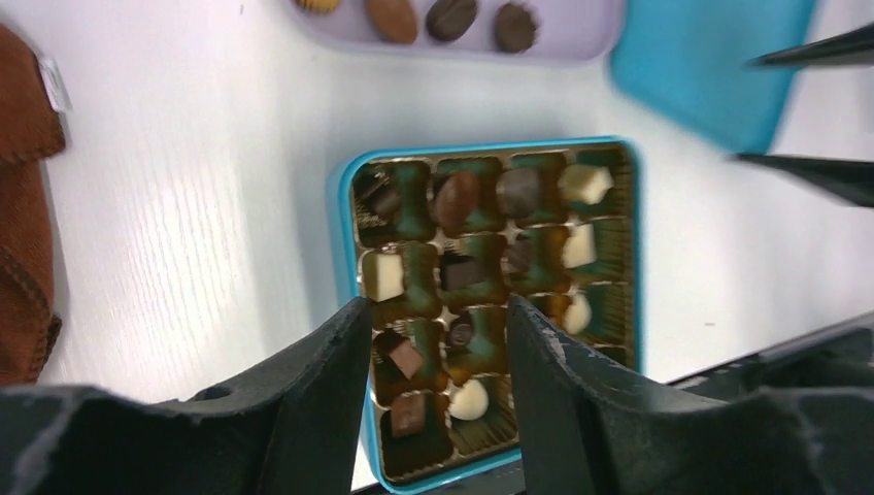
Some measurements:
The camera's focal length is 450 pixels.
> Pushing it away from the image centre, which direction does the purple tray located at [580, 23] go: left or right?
right
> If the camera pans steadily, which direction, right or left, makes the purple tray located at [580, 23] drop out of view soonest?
left
